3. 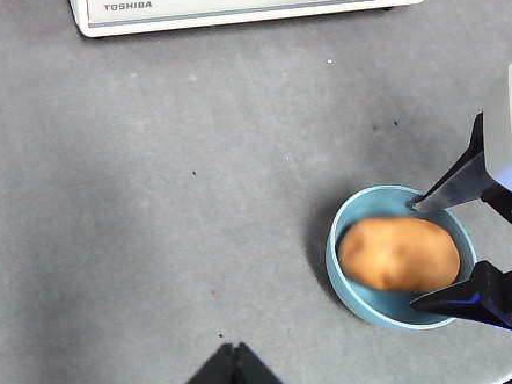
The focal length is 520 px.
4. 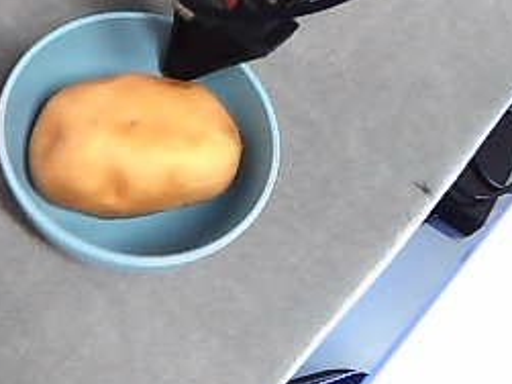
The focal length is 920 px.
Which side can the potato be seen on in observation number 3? right
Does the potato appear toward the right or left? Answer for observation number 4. left
